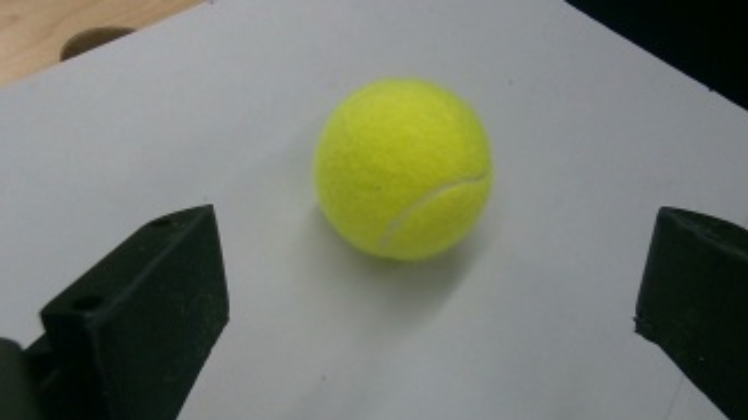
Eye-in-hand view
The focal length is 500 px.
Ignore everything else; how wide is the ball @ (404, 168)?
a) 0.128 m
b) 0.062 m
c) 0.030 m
b)
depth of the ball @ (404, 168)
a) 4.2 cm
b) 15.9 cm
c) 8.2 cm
b)
